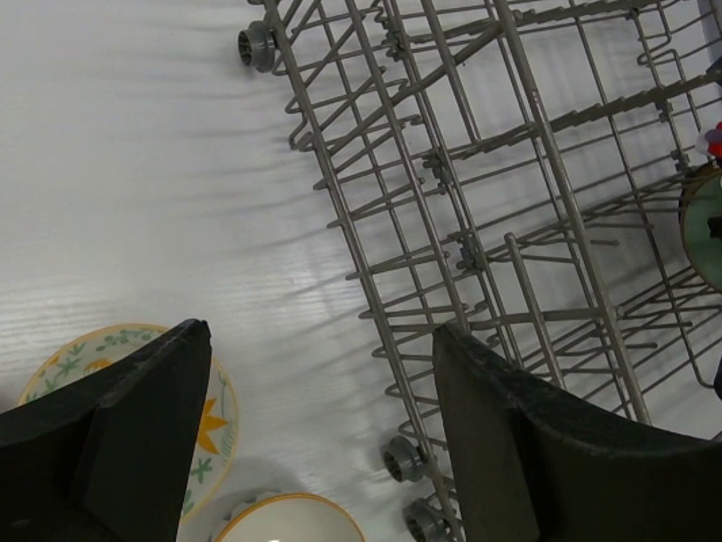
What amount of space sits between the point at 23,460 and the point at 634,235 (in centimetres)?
58.4

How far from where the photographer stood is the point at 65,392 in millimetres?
91

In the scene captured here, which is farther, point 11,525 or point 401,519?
point 401,519

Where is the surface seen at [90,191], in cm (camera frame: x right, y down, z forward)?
(-17.9, -5.2, 34.3)

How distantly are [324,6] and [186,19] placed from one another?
0.114 metres

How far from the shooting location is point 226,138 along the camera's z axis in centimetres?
38.7

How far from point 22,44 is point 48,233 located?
127 mm

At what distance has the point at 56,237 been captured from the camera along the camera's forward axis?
1.084ft

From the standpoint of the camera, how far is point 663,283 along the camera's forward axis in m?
0.548

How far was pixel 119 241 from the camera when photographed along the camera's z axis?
0.346m

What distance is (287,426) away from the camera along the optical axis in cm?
37.8

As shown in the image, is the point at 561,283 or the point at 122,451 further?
the point at 561,283

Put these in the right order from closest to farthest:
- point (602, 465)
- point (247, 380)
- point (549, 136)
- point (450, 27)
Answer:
point (602, 465)
point (549, 136)
point (247, 380)
point (450, 27)

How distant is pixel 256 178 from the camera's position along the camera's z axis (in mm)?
392

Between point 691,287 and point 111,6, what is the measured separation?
1.966 ft

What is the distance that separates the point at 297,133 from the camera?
408 mm

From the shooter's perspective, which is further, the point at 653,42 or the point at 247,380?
the point at 653,42

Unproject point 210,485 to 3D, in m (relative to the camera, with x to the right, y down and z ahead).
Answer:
(-0.089, 0.127, 0.308)

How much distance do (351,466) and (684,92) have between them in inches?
20.49

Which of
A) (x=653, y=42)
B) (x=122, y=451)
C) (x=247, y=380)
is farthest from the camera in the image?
(x=653, y=42)

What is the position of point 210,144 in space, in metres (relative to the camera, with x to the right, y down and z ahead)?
(-0.109, -0.092, 0.381)

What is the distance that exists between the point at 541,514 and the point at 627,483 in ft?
0.074

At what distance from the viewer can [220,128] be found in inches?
15.18
